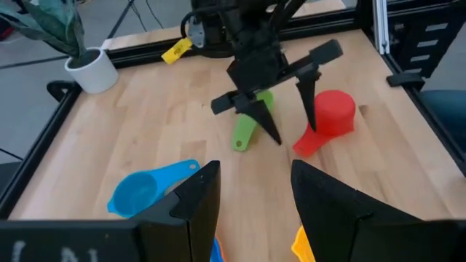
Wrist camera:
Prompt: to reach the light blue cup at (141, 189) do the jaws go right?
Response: No.

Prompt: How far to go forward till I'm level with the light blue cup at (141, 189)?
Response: 23.0 centimetres.

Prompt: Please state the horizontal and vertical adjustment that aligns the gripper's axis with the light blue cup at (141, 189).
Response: 16.2 centimetres left / 16.1 centimetres down.

